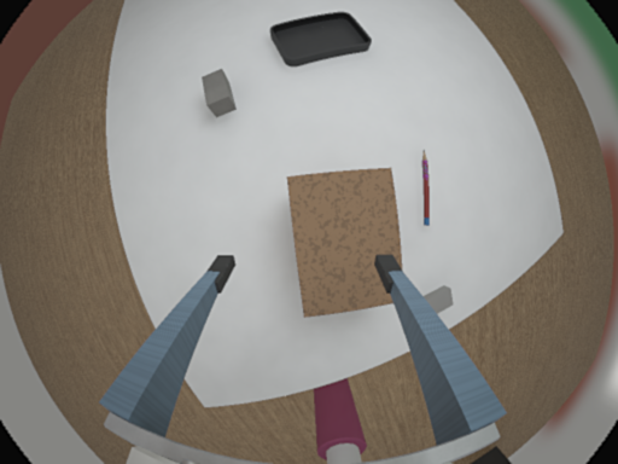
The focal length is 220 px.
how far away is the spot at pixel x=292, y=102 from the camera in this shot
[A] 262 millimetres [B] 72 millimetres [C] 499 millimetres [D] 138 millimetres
[A]
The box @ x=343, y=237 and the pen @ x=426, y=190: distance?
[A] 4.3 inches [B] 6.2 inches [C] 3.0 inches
[B]
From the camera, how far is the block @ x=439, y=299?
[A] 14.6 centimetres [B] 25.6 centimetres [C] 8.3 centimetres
[B]
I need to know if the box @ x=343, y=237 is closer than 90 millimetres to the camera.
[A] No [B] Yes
[A]
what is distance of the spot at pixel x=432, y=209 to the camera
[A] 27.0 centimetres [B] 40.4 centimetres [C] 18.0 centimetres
[A]
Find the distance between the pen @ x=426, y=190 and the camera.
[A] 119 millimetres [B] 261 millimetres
[B]
